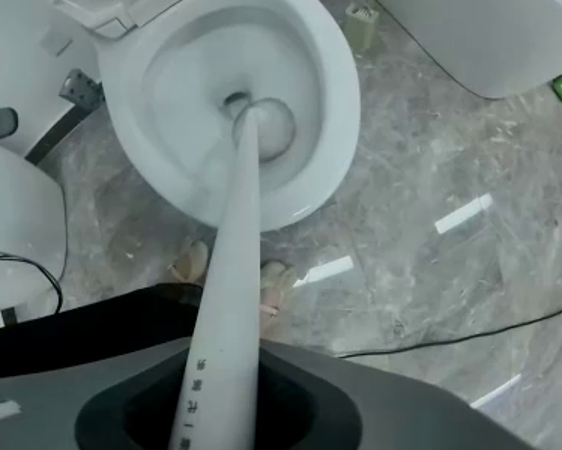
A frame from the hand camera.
- Find the distance between point (398, 38) and the toilet bowl at (341, 89). (Unit: centimeters)
- 73.0 cm
- Say the depth of point (203, 240). (Unit: centimeters)
- 65.8 cm
- What's the distance to the toilet bowl at (341, 89) from the camera position (centimeters)?
- 23.9 cm
